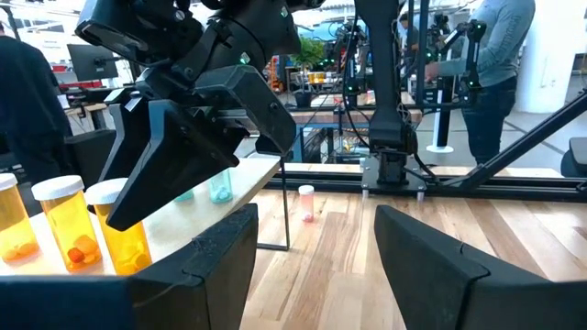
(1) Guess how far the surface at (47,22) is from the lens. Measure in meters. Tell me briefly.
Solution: From the lens, the surface at (47,22) is about 3.965 m away.
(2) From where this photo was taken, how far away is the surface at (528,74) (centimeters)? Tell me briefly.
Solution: The camera is separated from the surface at (528,74) by 379.3 cm.
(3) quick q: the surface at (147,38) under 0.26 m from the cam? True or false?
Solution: true
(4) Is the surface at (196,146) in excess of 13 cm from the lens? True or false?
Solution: true
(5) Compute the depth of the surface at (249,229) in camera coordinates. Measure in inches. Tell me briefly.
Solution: The distance from the camera to the surface at (249,229) is 3.4 in.
